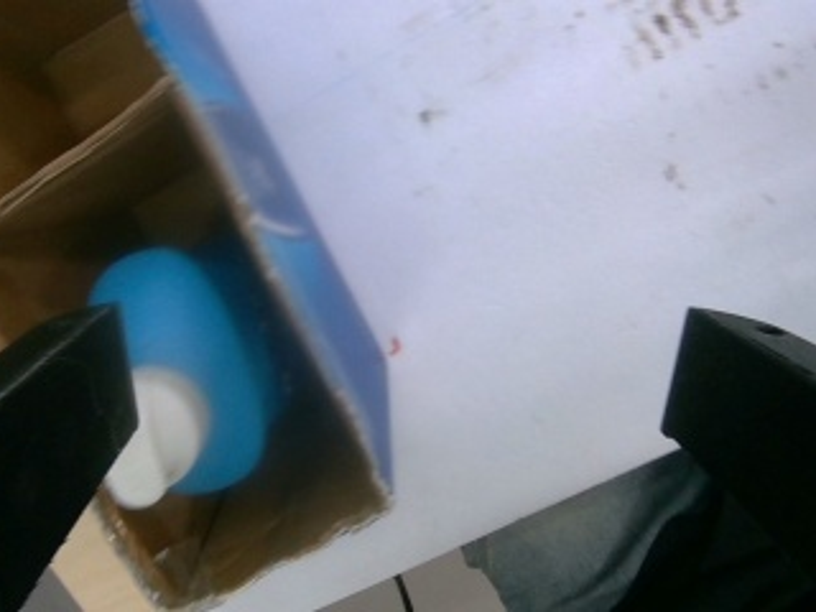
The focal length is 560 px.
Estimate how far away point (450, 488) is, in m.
0.362
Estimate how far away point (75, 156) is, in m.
0.171
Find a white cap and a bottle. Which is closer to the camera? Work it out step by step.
White cap: pixel (156, 460), depth ≈ 14.4 cm
Bottle: pixel (207, 373), depth ≈ 16.6 cm
Comparison: 14.4 < 16.6
Answer: white cap
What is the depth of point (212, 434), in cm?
16.6
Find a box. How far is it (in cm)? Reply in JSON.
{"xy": [29, 192], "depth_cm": 17.2}
